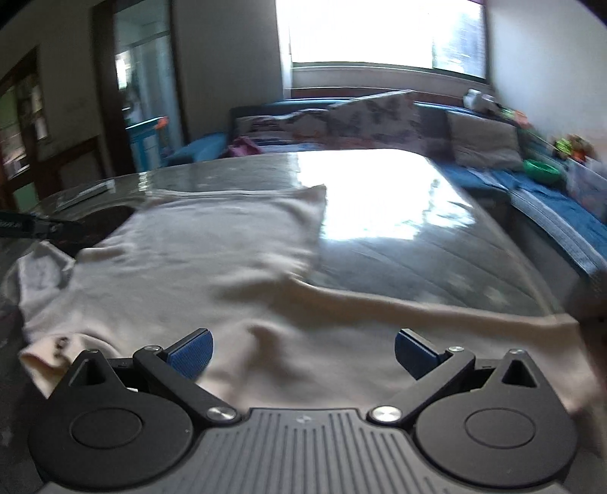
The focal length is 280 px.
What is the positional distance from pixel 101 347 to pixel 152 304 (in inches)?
2.28

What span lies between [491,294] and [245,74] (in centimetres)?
197.1

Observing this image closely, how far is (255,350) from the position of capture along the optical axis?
16.2 centimetres

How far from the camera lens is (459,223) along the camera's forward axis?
0.289 m

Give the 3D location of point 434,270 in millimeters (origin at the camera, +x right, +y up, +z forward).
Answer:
(111, -6, 224)

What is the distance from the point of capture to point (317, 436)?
5.1 centimetres

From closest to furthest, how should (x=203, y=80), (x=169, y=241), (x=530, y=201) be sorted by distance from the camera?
1. (x=169, y=241)
2. (x=530, y=201)
3. (x=203, y=80)

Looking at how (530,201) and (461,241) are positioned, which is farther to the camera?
(530,201)

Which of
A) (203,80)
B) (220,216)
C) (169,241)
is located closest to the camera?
(169,241)

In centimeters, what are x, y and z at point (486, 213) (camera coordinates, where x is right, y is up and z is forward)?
(23.6, 6.5, 30.8)

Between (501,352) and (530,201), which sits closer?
(501,352)

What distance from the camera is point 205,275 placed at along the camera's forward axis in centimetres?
23.0

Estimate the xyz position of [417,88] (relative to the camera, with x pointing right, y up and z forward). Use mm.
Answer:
(1010, 1565, 2007)

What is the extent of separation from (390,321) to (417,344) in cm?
7.7

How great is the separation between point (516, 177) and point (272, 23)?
1834 mm

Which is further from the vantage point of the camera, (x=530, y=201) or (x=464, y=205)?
(x=530, y=201)

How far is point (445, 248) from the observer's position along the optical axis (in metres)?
0.250

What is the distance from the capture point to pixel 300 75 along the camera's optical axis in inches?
79.93

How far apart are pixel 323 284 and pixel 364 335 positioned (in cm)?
5.8

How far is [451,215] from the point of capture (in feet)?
1.003

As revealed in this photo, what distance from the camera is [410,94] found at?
1469 mm

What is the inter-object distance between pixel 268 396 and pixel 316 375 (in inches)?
1.15

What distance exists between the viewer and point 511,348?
14.6 centimetres
